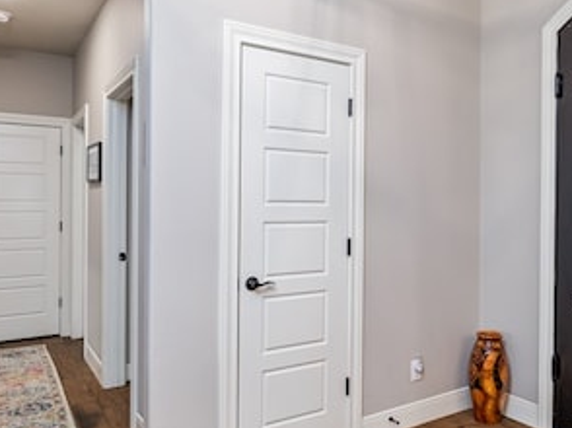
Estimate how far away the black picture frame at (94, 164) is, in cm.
425.8
